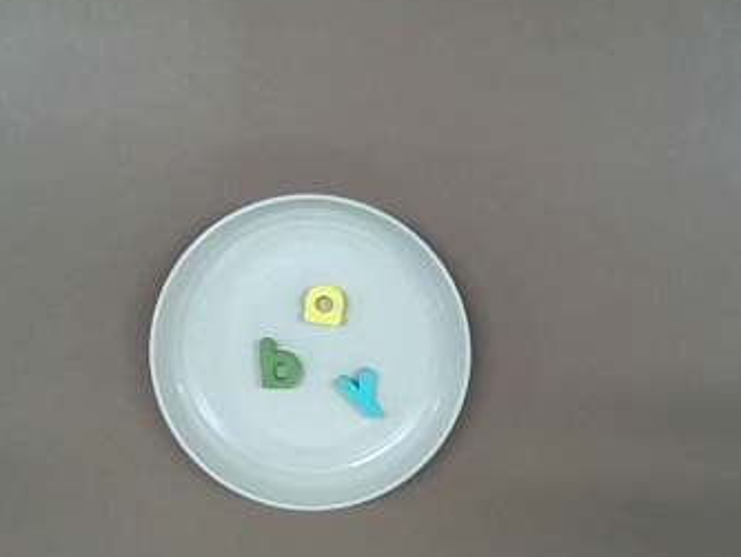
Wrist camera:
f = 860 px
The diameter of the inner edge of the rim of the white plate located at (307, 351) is 188 millimeters.
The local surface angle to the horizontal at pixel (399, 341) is 4 degrees.
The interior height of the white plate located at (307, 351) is 18 millimeters.
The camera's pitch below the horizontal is 84 degrees.
